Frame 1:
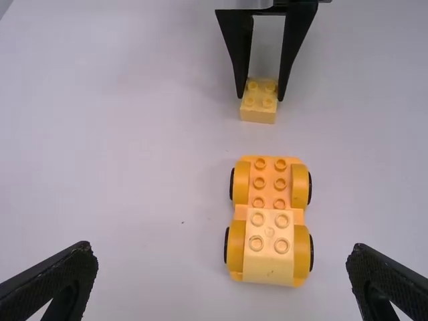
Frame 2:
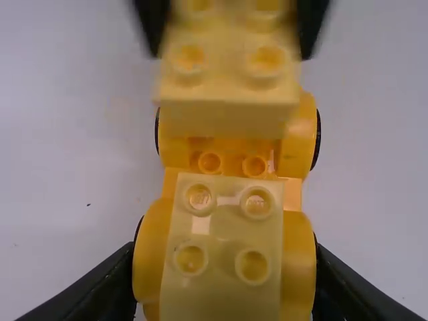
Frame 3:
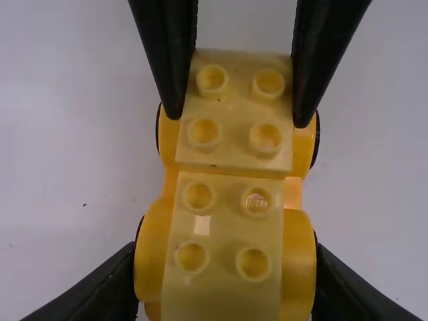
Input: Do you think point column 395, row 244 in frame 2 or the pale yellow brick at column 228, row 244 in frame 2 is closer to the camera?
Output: Of point column 395, row 244 in frame 2 and the pale yellow brick at column 228, row 244 in frame 2, the one in front from the camera's view is the pale yellow brick at column 228, row 244 in frame 2.
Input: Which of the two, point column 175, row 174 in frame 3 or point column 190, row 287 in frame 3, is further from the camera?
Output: Comparing point column 175, row 174 in frame 3 with point column 190, row 287 in frame 3, the object at greater depth is point column 175, row 174 in frame 3.
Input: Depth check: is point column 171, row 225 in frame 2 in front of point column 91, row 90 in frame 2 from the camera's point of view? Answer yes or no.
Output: Yes
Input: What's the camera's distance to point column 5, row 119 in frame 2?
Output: Relative to the camera, point column 5, row 119 in frame 2 sits at a depth of 13.2 centimetres.
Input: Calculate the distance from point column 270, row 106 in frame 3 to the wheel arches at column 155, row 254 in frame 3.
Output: A straight line from point column 270, row 106 in frame 3 to the wheel arches at column 155, row 254 in frame 3 would be 5.4 centimetres long.
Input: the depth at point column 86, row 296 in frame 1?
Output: Looking through the camera, point column 86, row 296 in frame 1 is about 9.0 centimetres away.
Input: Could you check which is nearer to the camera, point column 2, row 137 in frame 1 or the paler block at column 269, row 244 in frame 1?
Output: Of point column 2, row 137 in frame 1 and the paler block at column 269, row 244 in frame 1, the lower depth value goes to the paler block at column 269, row 244 in frame 1.
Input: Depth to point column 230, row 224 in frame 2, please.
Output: The distance between the lens and point column 230, row 224 in frame 2 is 7.1 centimetres.
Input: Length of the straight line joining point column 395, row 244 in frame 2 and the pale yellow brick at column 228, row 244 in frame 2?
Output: Taking depth into account, point column 395, row 244 in frame 2 and the pale yellow brick at column 228, row 244 in frame 2 are 7.9 centimetres apart.
